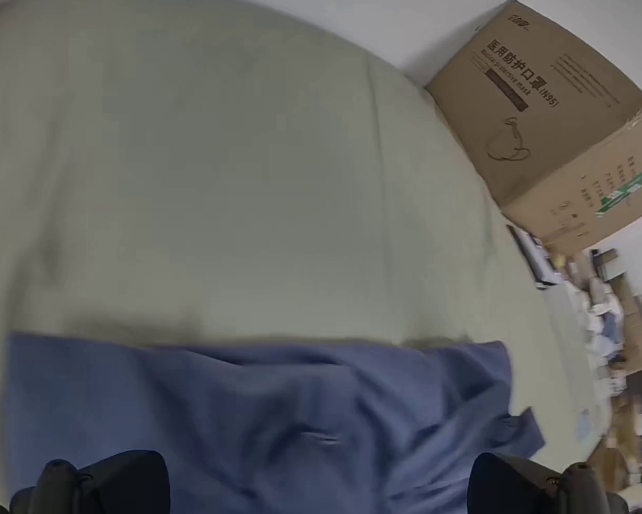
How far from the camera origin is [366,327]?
23.7 cm

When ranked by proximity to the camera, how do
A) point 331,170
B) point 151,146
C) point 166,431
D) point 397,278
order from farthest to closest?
point 331,170 > point 397,278 > point 151,146 > point 166,431

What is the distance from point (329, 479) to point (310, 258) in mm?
167

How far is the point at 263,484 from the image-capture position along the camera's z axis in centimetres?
13.5

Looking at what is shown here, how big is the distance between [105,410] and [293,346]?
0.125 m

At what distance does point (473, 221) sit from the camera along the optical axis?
48.0 cm

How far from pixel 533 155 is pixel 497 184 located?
0.121 m

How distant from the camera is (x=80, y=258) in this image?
15.3cm

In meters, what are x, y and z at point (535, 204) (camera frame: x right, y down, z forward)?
(0.517, -0.154, 0.605)

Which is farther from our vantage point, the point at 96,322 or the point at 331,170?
the point at 331,170

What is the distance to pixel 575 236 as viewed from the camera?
719 mm

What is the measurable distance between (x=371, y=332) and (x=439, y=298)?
11.6 cm

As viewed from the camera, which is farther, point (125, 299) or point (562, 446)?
point (562, 446)

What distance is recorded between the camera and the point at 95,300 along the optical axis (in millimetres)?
146

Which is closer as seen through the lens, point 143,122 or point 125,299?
point 125,299

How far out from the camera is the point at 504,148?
64.3 centimetres

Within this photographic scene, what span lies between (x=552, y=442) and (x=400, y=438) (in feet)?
1.262

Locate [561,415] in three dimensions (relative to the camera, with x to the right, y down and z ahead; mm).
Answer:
(456, 268, 376)

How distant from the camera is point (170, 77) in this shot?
28.4 centimetres

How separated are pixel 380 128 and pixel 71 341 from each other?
48.2 cm

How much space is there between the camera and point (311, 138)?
1.111 ft

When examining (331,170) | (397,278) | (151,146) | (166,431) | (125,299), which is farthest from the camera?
(331,170)

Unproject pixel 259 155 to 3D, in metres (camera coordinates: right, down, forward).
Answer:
(-0.059, -0.101, 0.280)
